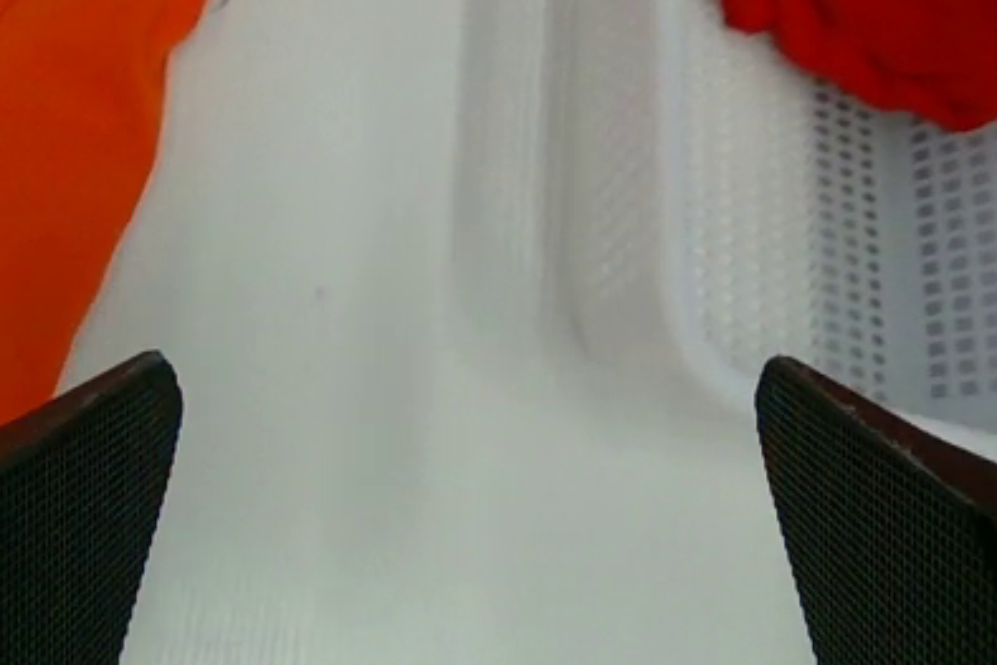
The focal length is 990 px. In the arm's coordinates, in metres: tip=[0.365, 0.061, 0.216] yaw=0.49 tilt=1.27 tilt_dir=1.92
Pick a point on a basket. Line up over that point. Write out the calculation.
Basket: pixel (755, 218)
Where the gripper would land: (209, 512)
Offset right in the picture ≈ 0.234 m
Offset up in the picture ≈ 0.145 m
Picture right, in the arm's axes = (cos(yaw), sin(yaw)) = (cos(0.49), sin(0.49)) = (0.882, 0.471)
Picture up, in the arm's axes = (-sin(yaw), cos(yaw)) = (-0.471, 0.882)
Move = offset right × picture right + offset up × picture up = 0.234 × (0.882, 0.471) + 0.145 × (-0.471, 0.882) = (0.138, 0.238) m
Goal = tip + move = (0.365, 0.061) + (0.138, 0.238) = (0.503, 0.299) m
Length of the move = √(0.138² + 0.238²) = 0.275 m
Lined up already (within 0.02 m)? 0.275 ≥ 0.02, so no
